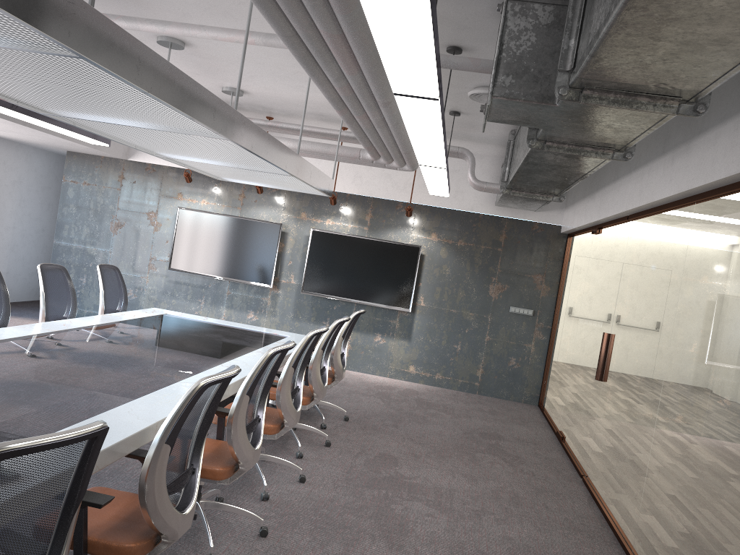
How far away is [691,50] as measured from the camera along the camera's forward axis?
2416 mm

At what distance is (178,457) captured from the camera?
9.06ft

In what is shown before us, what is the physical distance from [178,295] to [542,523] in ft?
21.9

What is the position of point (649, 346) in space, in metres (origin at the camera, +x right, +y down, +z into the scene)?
(2.03, 0.50, 4.65)

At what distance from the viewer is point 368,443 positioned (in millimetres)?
5907

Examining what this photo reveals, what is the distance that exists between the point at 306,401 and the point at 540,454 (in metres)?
2.64

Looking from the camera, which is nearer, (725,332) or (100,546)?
(100,546)

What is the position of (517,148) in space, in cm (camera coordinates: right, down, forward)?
(144, -126, 624)

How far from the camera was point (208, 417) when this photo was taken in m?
2.85

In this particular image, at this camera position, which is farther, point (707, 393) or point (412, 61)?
point (707, 393)

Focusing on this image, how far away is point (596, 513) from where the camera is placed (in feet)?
16.5

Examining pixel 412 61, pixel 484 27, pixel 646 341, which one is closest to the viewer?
pixel 412 61

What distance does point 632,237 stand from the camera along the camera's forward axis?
18.4 ft

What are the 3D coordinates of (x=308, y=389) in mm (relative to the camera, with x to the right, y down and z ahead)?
(-537, 988, 5635)

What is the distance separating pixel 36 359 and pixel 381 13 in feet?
10.5

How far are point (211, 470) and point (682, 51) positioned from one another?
294 cm

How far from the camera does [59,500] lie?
6.10 feet

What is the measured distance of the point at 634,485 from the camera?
14.6 feet

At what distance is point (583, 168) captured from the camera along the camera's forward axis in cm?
513

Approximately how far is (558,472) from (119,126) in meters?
4.76

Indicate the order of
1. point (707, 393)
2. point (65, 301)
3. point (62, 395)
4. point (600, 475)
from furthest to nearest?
point (65, 301) > point (600, 475) > point (707, 393) > point (62, 395)

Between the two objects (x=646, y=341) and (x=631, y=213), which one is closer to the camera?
(x=646, y=341)

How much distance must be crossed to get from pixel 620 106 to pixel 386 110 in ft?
6.76
